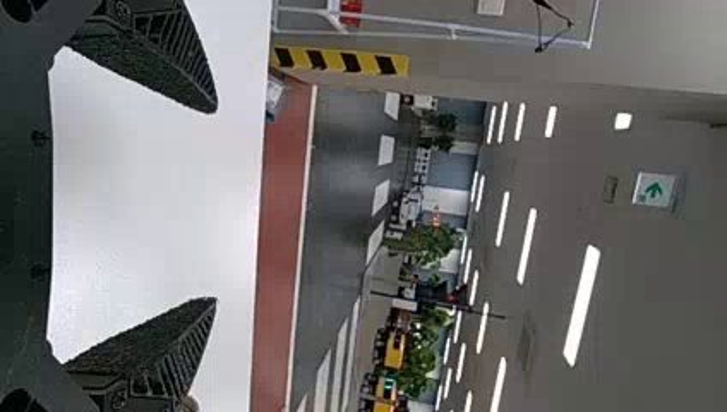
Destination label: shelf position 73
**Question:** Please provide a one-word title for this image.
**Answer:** Indoors

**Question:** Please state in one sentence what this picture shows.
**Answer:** The picture shows a sideways view of a large indoor space with a road-like floor, plants and ceiling lights, seen past two dark gripper fingers and a plain white surface.

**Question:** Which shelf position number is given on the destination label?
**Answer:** The destination label gives shelf position 73.

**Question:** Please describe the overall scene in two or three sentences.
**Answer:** The image is rotated, with two dark, ridged gripper fingers in front of a white surface on the left. Beyond them lies an indoor area with a red strip, a grey roadway with white markings, green plants and yellow objects. Bright elongated lights and a sign with a green arrow appear on the right.

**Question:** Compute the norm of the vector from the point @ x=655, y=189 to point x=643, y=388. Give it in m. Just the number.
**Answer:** 1.41

